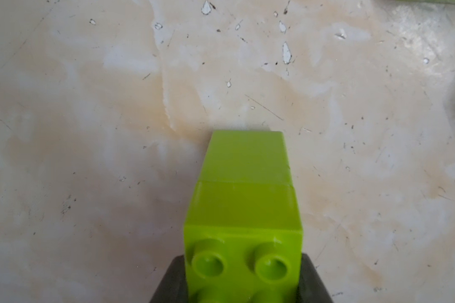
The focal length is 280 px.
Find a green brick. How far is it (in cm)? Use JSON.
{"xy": [242, 230], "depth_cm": 7.4}
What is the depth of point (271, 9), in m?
0.120
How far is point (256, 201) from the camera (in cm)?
8.3
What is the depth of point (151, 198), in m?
0.144
